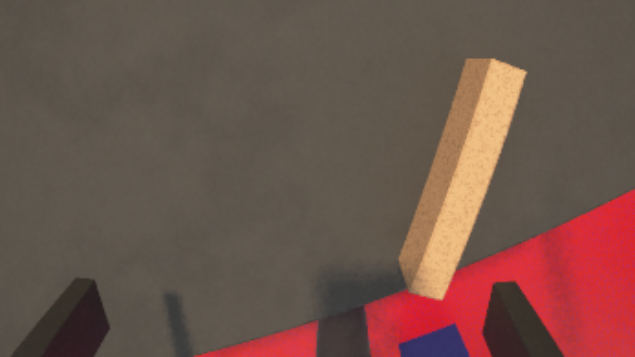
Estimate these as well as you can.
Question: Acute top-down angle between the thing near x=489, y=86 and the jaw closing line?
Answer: 73 deg

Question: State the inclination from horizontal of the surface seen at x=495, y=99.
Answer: 1 deg

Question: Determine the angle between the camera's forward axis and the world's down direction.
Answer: 15 deg

